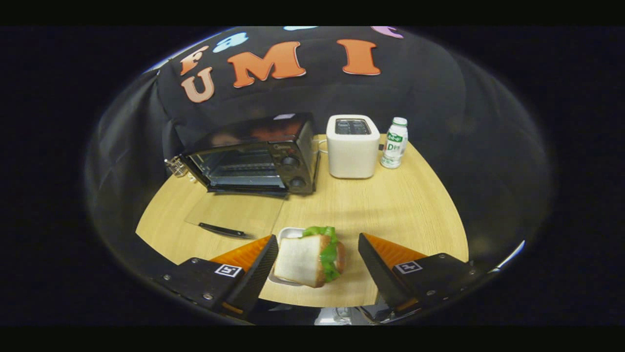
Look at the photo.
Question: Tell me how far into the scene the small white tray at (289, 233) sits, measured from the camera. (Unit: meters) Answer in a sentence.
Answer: The camera sees the small white tray at (289, 233) at a depth of 0.299 m.

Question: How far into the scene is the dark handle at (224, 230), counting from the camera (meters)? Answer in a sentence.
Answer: The range from the camera to the dark handle at (224, 230) is 0.315 m.

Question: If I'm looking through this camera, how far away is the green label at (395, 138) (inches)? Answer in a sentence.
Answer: In this image, the depth of the green label at (395, 138) is roughly 14.4 in.

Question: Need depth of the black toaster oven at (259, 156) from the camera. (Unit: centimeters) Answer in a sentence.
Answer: The depth of the black toaster oven at (259, 156) is 46.8 cm.

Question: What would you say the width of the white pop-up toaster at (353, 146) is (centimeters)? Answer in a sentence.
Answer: The physical width of the white pop-up toaster at (353, 146) comes out to 11.8 cm.

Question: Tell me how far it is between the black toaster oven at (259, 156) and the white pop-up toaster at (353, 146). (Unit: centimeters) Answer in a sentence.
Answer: Between the black toaster oven at (259, 156) and the white pop-up toaster at (353, 146), the distance is 29.0 cm.

